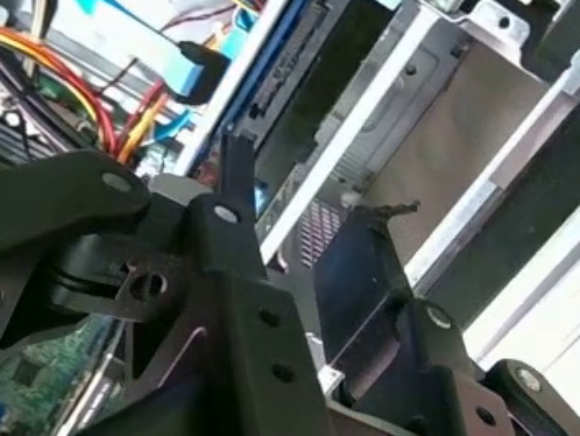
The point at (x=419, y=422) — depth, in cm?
It's 9.9 cm away.
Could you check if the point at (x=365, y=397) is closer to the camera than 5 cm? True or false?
false
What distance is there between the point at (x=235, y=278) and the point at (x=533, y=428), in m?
~0.058 m
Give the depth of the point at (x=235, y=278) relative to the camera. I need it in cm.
Approximately 9.3 cm.
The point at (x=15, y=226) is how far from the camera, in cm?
8.5 cm, roughly.
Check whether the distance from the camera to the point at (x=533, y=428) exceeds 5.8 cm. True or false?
true
